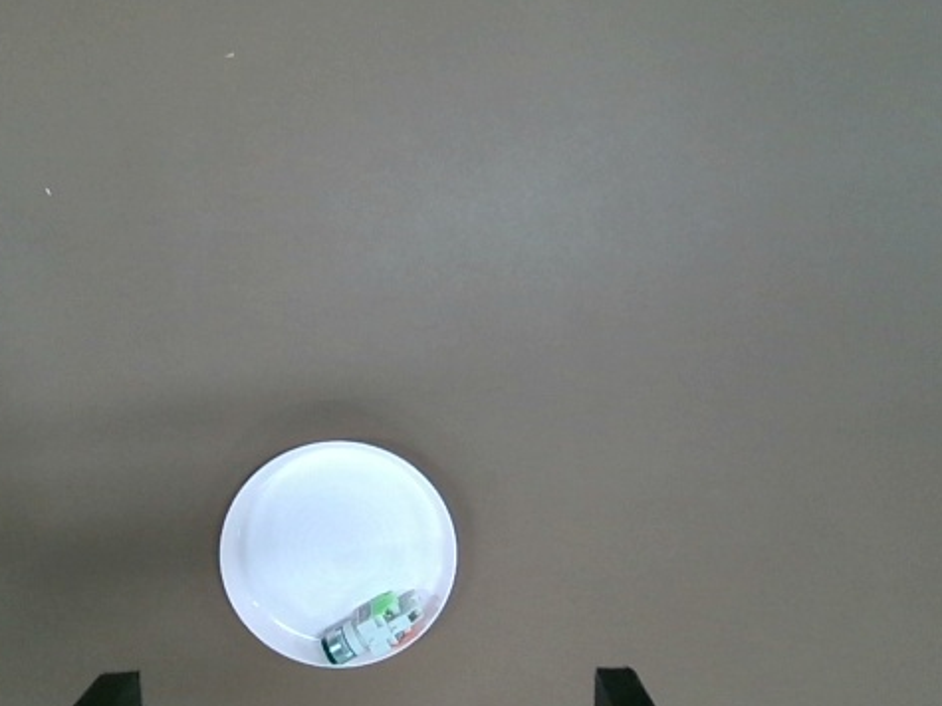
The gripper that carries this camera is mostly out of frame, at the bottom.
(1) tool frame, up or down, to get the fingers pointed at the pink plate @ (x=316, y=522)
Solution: Down
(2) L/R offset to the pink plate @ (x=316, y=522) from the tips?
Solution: Left: 7cm
